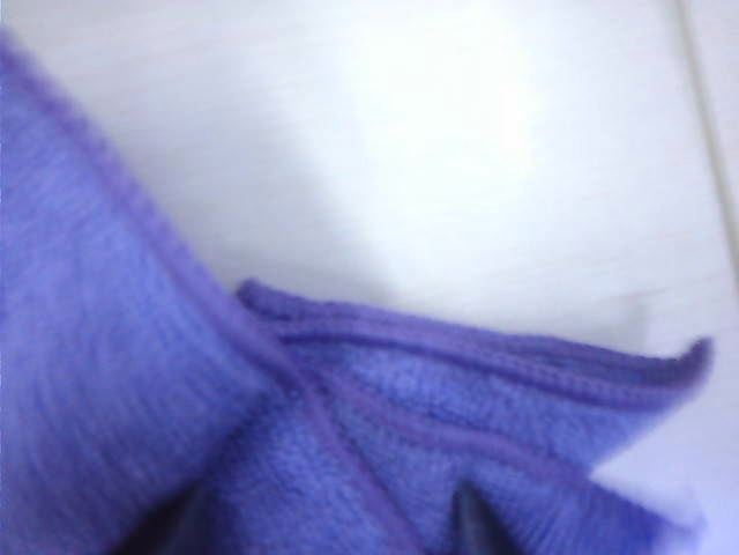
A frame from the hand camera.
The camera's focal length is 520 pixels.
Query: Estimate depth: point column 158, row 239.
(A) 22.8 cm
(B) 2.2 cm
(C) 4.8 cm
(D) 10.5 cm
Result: D
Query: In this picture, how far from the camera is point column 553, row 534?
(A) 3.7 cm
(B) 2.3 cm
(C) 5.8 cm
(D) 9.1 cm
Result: D
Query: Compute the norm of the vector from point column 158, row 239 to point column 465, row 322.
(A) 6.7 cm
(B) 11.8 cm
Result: A
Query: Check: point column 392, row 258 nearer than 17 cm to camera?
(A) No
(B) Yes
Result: B
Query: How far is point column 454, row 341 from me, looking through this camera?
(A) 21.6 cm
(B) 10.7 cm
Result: B
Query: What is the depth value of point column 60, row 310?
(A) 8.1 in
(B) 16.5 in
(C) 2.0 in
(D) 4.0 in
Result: D
